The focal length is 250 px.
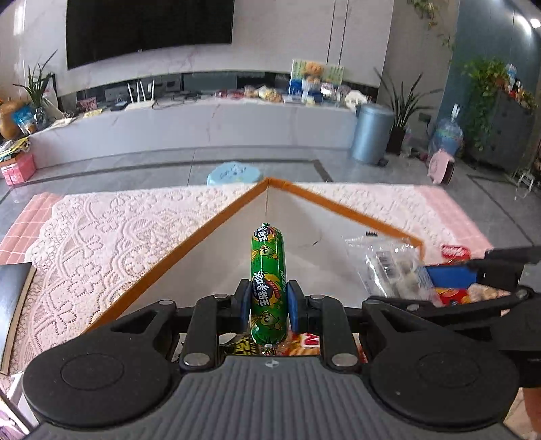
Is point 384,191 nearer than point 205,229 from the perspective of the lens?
No

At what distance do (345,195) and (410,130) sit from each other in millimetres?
1829

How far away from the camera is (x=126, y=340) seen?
6.2 cm

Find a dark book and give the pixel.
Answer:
[15,301]

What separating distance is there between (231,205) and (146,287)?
0.404ft

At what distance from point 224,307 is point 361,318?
57mm

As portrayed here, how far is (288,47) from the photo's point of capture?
54.86 inches

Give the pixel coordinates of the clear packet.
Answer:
[389,267]

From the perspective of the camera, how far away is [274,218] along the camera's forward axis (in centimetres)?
35.0

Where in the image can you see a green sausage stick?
(268, 267)

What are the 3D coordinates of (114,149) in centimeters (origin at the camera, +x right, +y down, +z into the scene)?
(-105.6, -52.7, 140.8)

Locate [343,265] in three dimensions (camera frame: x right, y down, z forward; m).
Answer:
(0.098, 0.052, 0.329)

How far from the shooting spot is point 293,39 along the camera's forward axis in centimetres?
135.5

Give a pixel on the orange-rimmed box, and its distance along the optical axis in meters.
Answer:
(216, 220), 0.253 meters

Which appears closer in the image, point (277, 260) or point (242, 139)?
point (277, 260)

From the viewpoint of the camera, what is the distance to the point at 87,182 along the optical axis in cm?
120.0

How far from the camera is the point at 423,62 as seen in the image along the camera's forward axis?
4.958ft

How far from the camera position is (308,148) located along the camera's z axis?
1.667 metres

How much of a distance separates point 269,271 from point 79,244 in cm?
38.2

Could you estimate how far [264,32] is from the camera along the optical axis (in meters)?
1.297
